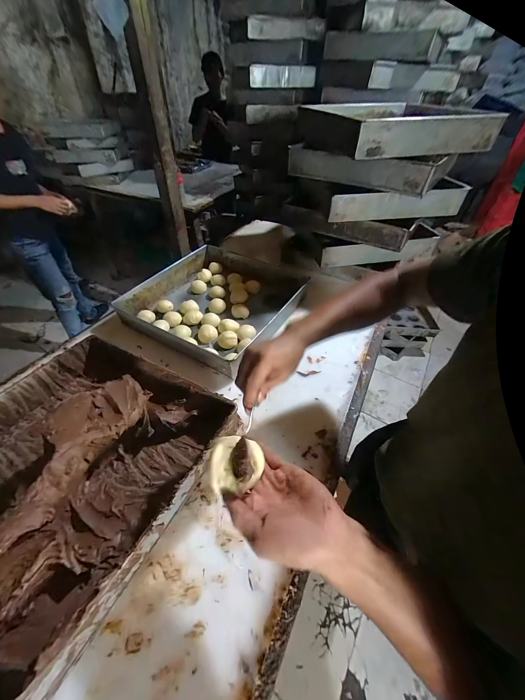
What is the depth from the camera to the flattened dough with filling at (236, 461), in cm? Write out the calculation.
Edges: (236, 435), (236, 495)
Actual size across the line of sight ~ 6.4 cm
Apparent size = 495 - 435 = 60 px
Focal length ~ 260 px
Distance = focal length * actual size / apparent size = 260 * 6.4 / 60 = 27.7 cm
